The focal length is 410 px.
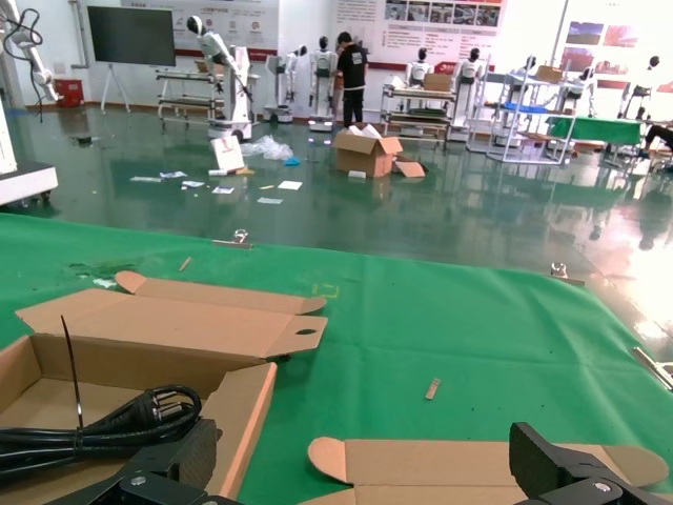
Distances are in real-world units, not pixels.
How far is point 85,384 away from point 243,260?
1.082 feet

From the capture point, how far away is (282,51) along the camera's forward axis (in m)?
5.509

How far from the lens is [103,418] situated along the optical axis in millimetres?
351

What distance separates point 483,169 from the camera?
456.2 cm

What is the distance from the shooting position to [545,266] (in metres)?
2.568

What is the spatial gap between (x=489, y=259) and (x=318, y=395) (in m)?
2.410

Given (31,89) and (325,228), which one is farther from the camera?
(31,89)

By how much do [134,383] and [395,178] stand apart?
3.921 meters

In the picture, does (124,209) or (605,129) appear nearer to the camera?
(124,209)

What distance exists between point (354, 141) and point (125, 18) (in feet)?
12.211

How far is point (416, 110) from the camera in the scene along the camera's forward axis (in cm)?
530.7

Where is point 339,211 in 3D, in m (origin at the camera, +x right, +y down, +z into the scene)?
(0.003, -0.338, 3.231)

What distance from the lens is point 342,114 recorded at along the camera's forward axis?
18.656 ft

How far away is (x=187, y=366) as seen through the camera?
39.7cm

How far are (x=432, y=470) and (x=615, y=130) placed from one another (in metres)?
5.307

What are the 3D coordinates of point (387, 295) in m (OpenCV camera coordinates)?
(0.073, 0.060, 0.621)

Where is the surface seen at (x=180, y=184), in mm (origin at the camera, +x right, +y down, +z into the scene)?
(-1351, -603, 3505)

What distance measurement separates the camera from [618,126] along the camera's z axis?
4441 millimetres

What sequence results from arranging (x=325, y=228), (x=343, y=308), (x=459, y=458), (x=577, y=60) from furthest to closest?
(x=577, y=60) > (x=325, y=228) > (x=343, y=308) > (x=459, y=458)

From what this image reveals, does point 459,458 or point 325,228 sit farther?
point 325,228

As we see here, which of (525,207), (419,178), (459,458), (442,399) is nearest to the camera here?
(459,458)

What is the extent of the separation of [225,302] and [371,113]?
18.135 feet

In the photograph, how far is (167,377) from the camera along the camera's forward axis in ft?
1.320
